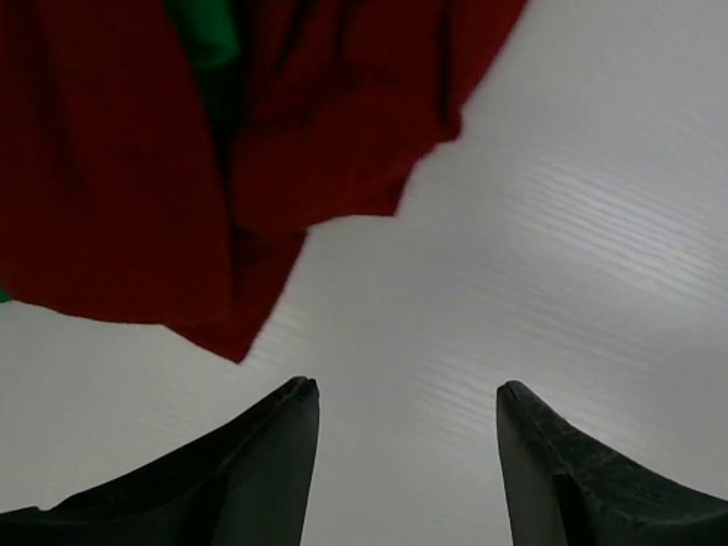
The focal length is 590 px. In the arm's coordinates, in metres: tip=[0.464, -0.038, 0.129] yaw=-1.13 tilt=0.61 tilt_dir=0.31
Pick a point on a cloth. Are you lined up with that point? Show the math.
Cloth: at (114, 223)
Going straight down, the gripper lands at: (395, 293)
Error right in the image ~ -0.091 m
Error up in the image ~ 0.039 m
Image right, in the arm's axes = (cos(yaw), sin(yaw)) = (cos(-1.13), sin(-1.13)) = (0.427, -0.904)
Image up, in the arm's axes = (-sin(yaw), cos(yaw)) = (0.904, 0.427)
Move = error right * image right + error up * image up = -0.091 * (0.427, -0.904) + 0.039 * (0.904, 0.427) = (-0.004, 0.099) m
Goal = tip + move = (0.464, -0.038) + (-0.004, 0.099) = (0.460, 0.061) m
Length of the move = sqrt((-0.004)**2 + 0.099**2) = 0.099 m
Lined up (within 0.02 m)? 0.099 >= 0.02, so no
